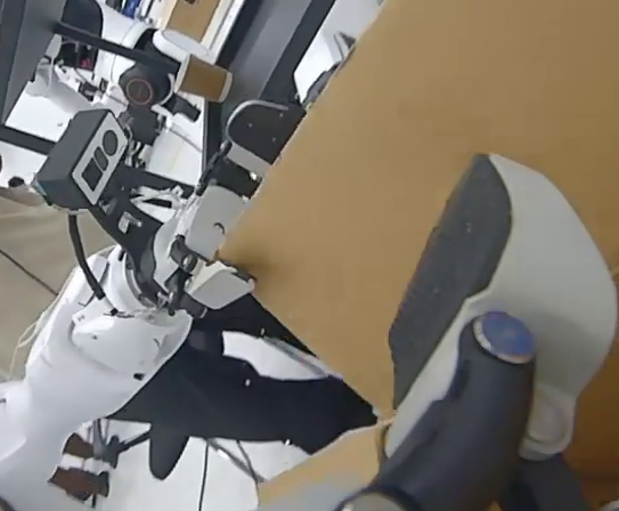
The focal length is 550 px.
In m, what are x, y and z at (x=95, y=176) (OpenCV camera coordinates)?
(-0.133, -0.044, 0.327)

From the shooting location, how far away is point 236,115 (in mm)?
342

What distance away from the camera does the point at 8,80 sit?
0.58 meters

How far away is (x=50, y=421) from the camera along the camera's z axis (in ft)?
1.74

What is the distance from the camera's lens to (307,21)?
591 mm

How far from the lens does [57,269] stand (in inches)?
33.58

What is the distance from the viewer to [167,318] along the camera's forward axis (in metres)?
0.45

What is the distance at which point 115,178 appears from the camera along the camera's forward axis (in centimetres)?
34.9

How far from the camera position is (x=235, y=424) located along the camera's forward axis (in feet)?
3.43

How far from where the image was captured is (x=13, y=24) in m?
0.52
